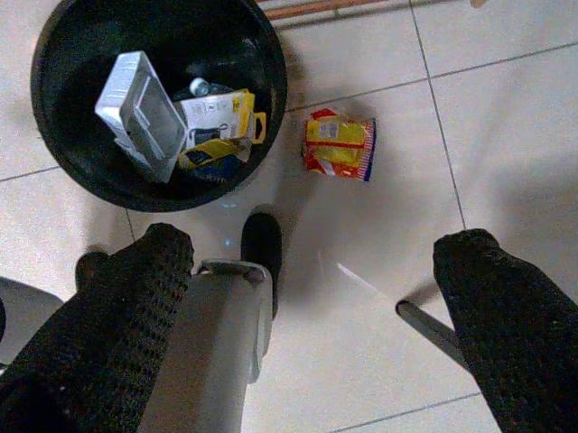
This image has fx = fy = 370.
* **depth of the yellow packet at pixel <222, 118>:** 53 cm.
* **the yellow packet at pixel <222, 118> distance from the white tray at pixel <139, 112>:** 12 cm.
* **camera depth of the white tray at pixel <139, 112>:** 45 cm.
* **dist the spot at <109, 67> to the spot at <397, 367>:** 62 cm.
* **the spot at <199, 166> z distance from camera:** 54 cm.
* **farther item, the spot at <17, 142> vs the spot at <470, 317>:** The spot at <17, 142>.
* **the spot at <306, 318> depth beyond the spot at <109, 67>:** 16 cm.
